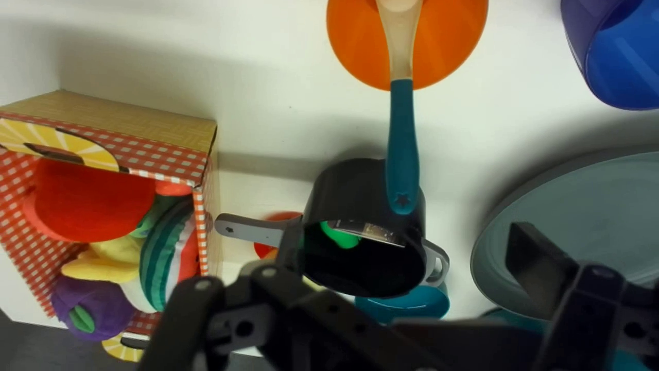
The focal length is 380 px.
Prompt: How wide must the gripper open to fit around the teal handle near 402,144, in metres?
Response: 0.015

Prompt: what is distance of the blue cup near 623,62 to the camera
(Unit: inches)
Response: 9.2

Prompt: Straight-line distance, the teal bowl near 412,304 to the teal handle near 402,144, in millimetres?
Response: 357

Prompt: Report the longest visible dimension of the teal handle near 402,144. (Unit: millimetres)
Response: 74

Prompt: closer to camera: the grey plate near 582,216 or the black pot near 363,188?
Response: black pot

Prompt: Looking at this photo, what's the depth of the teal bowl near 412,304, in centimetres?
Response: 50.1

